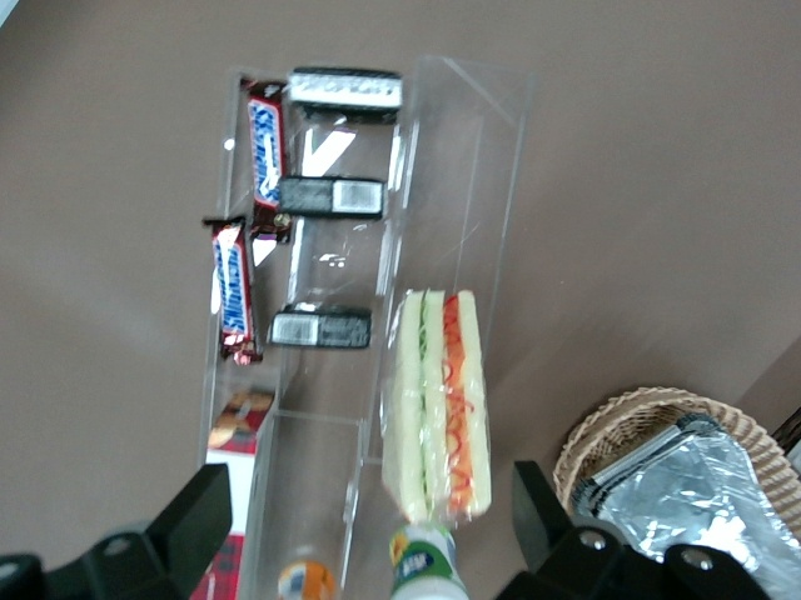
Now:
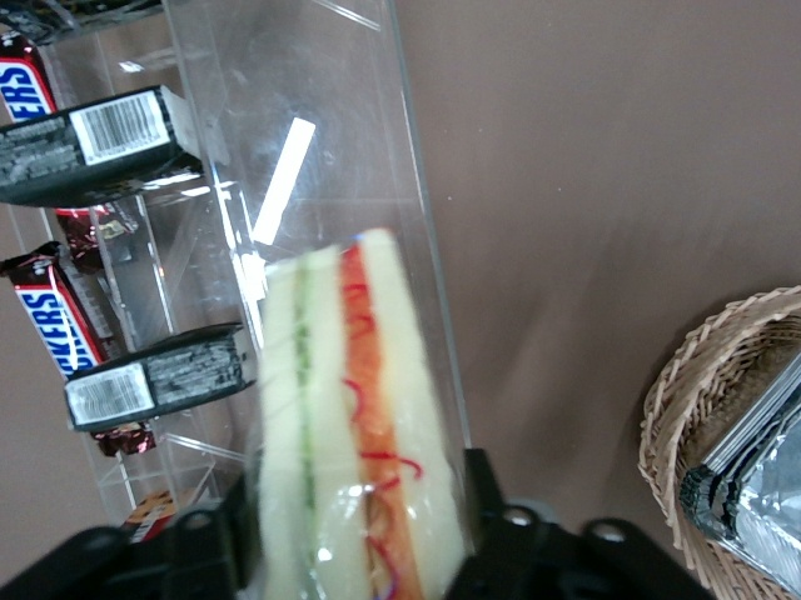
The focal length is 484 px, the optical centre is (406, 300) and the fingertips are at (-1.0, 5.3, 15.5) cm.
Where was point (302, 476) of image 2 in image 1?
[420, 398]
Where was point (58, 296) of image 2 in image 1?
[237, 252]
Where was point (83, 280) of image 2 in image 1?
[250, 245]
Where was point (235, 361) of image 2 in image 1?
[368, 333]
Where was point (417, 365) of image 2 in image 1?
[478, 363]
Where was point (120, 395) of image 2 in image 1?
[301, 331]
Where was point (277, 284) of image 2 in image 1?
[410, 304]
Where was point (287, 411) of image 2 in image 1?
[414, 370]
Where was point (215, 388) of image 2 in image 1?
[353, 344]
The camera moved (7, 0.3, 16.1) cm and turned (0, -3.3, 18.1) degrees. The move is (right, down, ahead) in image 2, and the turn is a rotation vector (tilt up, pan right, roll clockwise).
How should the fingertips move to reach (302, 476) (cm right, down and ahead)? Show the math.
Same point in image 1: (420, 398)
Lens distortion: small
Without the rotation = (420, 398) rotated by (0, 3.3, -18.1) degrees = (477, 385)
Parallax in x = 477 - 302 = 175 px
Pixels from centre = 477 - 406 = 71 px
Depth = (focal length · move right - pixels from centre · move ahead) / parallax = (484 · 7 - 71 · 16.1) / 175 = (3388 - 1143.1) / 175 = 2244.9 / 175 = 12.8 cm
Right of the camera = (x - centre x) · depth / focal length = (302 - 406) · 12.8 / 484 = -2.8 cm
Down from the camera = (y - centre y) · depth / focal length = (476 - 300) · 12.8 / 484 = 4.7 cm
From the fingertips = (right, down, depth) - fingertips = (-2.8, 4.7, 12.8) - (-1.0, 5.3, 15.5) = (-1.8, -0.6, -2.7) cm
If I closed now, would that point be between the fingertips? maybe
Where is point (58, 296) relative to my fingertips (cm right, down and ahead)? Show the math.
Same point in image 1: (237, 252)
Lens distortion: small
Without the rotation = (237, 252) rotated by (0, 3.3, -18.1) degrees = (261, 302)
Parallax in x = 261 - 58 = 203 px
Pixels from centre = 261 - 406 = -145 px
Depth = (focal length · move right - pixels from centre · move ahead) / parallax = (484 · 7 - (-145) · 16.1) / 203 = (3388 - (-2334.5)) / 203 = 5722.5 / 203 = 28.2 cm
Right of the camera ≈ -20.5 cm
Down from the camera ≈ -0.2 cm
From the fingertips = (right, down, depth) - fingertips = (-20.5, -0.2, 28.2) - (-1.0, 5.3, 15.5) = (-19.5, -5.5, 12.7) cm
If I closed now, would that point be between the fingertips? no
